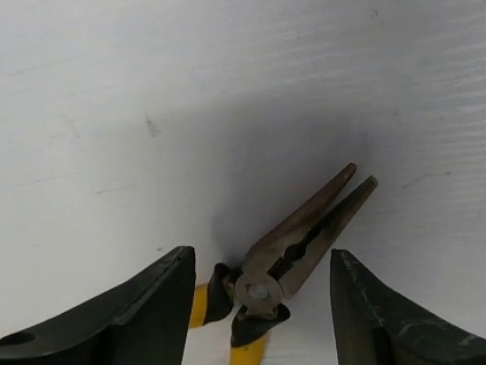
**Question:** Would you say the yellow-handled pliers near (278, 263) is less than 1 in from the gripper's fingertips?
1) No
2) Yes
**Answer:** 2) Yes

